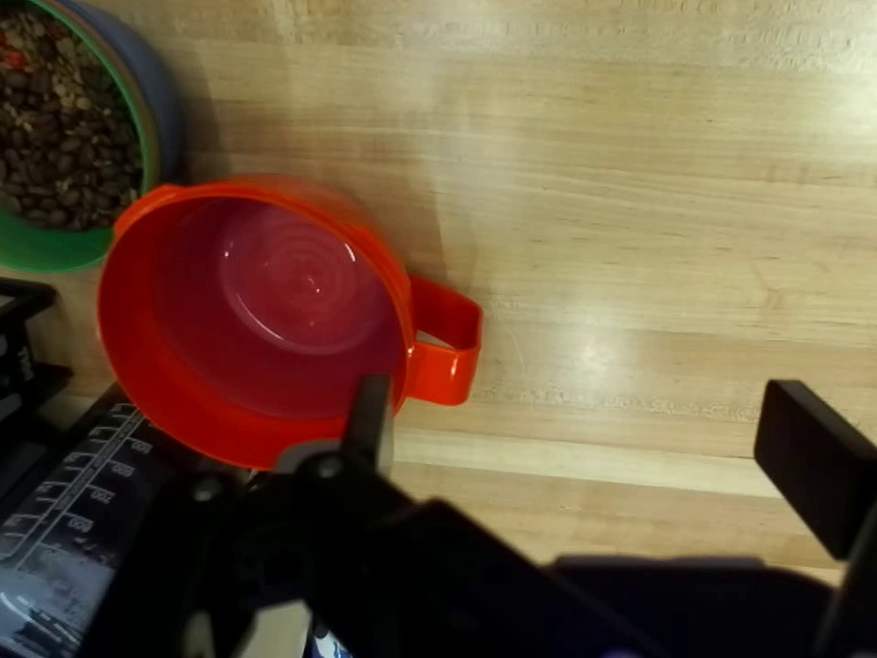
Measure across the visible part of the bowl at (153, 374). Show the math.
Physical size: about 16.6 cm
Edge pixels: (102, 275), (470, 384)
Apparent size = sqrt((470 - 102)^2 + (384 - 275)^2) = 384 px
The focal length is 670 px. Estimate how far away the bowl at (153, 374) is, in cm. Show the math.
Depth = focal length * physical size / apparent size = 670 * 16.6 / 384 = 29.0 cm
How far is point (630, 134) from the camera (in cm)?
30.5
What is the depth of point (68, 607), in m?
0.248
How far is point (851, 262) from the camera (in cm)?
32.4
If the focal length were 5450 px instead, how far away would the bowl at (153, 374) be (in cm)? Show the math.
Depth = focal length * physical size / apparent size = 5450 * 16.6 / 384 = 235.6 cm
